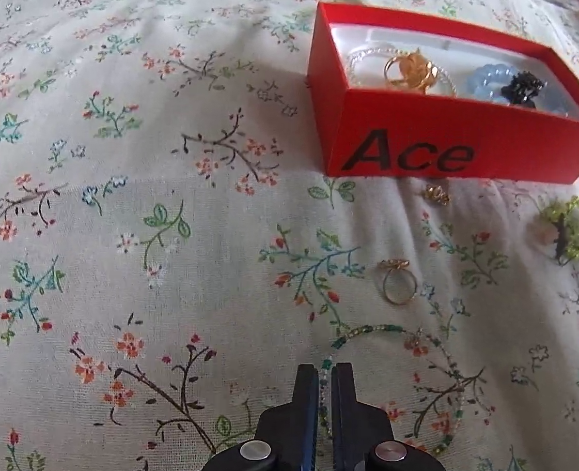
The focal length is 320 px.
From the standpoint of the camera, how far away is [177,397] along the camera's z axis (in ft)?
0.421

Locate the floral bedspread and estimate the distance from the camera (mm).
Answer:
(123, 182), 174 mm

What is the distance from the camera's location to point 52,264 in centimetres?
14.7

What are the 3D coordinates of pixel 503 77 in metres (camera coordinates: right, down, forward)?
(0.135, -0.106, 0.201)

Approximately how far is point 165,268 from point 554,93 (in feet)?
0.861

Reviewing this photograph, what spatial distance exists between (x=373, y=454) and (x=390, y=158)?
15.1 cm

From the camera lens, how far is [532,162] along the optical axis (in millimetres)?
192

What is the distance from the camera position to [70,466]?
0.103m

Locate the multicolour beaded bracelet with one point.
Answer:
(433,378)

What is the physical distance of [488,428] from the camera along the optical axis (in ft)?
0.417

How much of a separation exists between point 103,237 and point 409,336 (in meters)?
0.144

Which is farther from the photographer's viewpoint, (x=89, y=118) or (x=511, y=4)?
(x=511, y=4)

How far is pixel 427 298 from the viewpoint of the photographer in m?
0.163

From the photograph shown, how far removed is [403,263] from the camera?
17.2cm

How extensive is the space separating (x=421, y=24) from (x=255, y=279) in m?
0.190

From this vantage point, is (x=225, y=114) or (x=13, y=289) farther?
(x=225, y=114)

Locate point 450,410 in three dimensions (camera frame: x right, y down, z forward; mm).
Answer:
(65, 71, 131)

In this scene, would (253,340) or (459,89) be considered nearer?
(253,340)

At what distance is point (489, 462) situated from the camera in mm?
117
